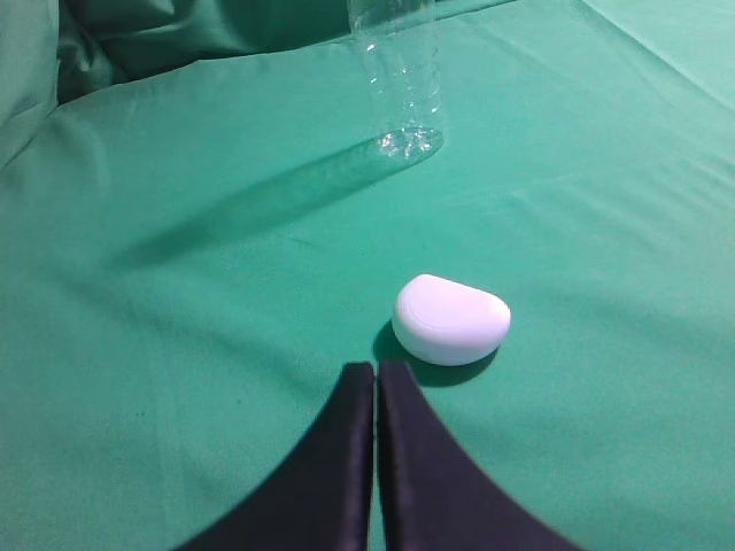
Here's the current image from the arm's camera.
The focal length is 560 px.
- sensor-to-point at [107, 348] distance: 13.6 inches.
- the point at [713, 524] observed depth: 8.3 inches.
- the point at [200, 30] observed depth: 24.1 inches.
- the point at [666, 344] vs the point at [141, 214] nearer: The point at [666, 344].
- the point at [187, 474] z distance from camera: 10.8 inches.
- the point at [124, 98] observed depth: 23.7 inches.
